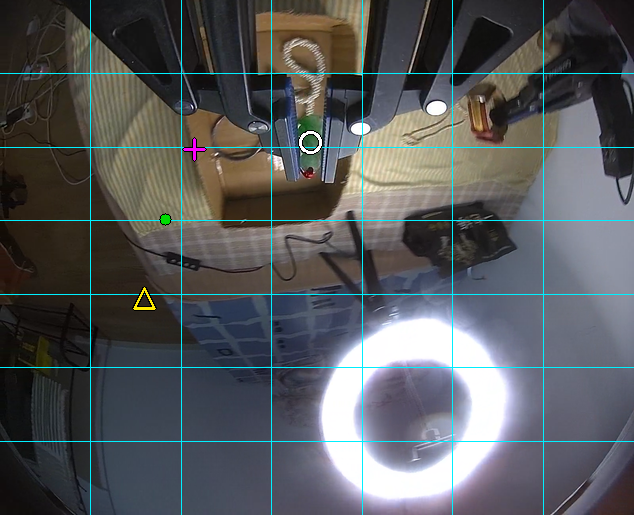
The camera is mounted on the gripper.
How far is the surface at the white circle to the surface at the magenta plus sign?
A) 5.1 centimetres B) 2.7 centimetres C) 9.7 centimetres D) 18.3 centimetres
D) 18.3 centimetres
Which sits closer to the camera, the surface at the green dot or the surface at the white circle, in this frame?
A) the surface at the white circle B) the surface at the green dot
A) the surface at the white circle
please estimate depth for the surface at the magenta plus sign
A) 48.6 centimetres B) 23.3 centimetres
B) 23.3 centimetres
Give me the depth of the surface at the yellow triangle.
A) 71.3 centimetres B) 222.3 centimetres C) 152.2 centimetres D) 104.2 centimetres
D) 104.2 centimetres
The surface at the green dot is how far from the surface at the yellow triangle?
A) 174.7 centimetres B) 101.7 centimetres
B) 101.7 centimetres
